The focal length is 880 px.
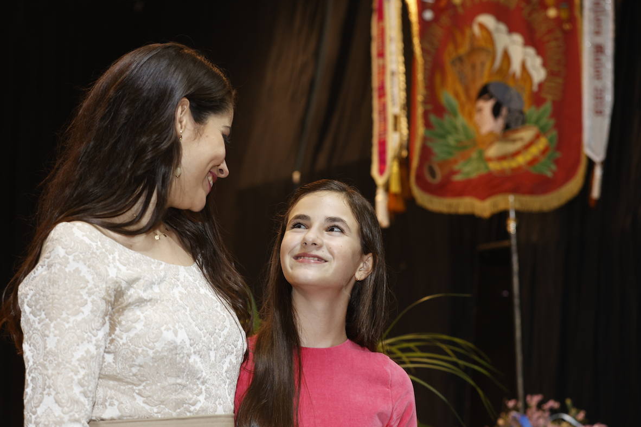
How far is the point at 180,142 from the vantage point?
1547 millimetres

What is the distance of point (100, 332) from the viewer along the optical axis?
137 cm

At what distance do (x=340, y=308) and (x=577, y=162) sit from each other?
1.92 meters

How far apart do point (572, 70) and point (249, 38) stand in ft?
8.61

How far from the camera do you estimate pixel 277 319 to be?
6.57ft

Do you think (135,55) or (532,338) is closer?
(135,55)

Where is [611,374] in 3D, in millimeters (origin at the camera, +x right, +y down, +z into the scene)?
(1198, 663, 3630)

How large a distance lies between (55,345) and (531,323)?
2890mm

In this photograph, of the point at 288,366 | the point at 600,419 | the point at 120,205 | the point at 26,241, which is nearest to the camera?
the point at 120,205

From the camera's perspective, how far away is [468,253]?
4186 millimetres

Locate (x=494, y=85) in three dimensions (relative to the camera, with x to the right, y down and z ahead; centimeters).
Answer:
(74, -54, 375)

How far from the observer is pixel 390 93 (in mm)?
3994

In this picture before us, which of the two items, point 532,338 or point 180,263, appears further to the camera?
point 532,338

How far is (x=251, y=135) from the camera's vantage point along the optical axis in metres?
5.41

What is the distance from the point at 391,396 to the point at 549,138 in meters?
2.00

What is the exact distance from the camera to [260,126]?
5.35m

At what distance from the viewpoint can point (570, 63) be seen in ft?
12.0

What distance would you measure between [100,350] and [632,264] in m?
2.80

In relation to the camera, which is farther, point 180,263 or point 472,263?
point 472,263

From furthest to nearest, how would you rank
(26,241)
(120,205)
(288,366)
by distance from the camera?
(26,241)
(288,366)
(120,205)

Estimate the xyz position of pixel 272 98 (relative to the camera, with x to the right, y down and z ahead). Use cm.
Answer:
(-29, -69, 532)

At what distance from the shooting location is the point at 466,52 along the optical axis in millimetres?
3829

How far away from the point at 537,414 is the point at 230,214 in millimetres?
3049
